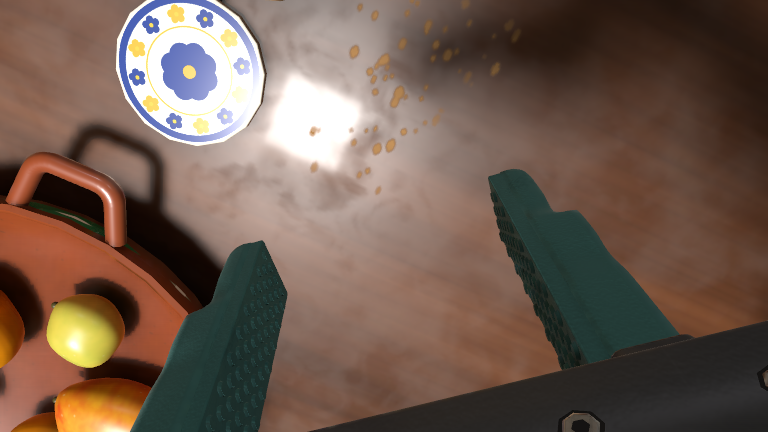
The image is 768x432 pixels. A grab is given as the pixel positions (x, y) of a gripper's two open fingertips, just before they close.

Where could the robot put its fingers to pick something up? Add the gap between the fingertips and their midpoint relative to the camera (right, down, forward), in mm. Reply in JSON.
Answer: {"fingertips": [[37, 290], [159, 332]], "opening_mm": 85, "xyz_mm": [-194, 65, 363]}

